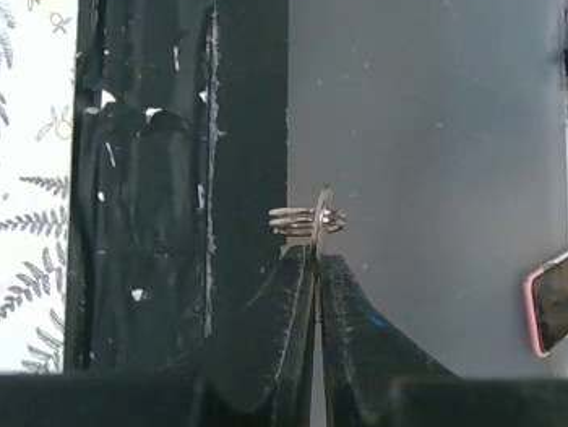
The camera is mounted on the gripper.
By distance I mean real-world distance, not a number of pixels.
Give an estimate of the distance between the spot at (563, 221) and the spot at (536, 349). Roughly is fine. It's about 14 cm.
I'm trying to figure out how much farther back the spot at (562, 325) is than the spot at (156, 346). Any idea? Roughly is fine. The gap is 27 cm.
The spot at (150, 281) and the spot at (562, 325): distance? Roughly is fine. Approximately 44 cm.
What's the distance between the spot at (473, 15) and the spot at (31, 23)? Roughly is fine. Roughly 38 cm in a straight line.
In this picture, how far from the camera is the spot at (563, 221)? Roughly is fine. Approximately 63 cm.
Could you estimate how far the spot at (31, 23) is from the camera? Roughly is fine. 29 cm, roughly.
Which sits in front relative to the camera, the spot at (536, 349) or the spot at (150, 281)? Should be the spot at (150, 281).
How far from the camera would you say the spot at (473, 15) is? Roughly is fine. Estimated at 53 cm.
